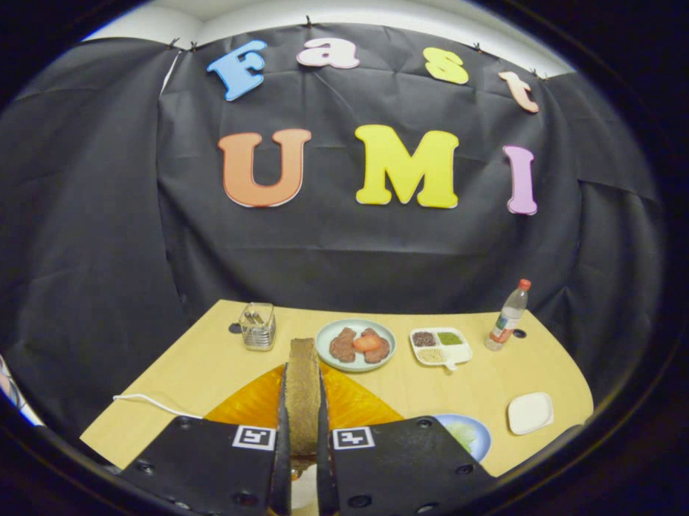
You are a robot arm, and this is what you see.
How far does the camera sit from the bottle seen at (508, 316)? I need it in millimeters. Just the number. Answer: 495
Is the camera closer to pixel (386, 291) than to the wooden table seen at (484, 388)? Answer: no
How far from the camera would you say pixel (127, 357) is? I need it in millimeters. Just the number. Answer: 506
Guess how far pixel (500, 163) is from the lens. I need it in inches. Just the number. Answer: 27.5
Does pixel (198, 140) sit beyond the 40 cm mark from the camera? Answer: yes
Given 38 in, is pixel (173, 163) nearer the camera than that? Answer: yes
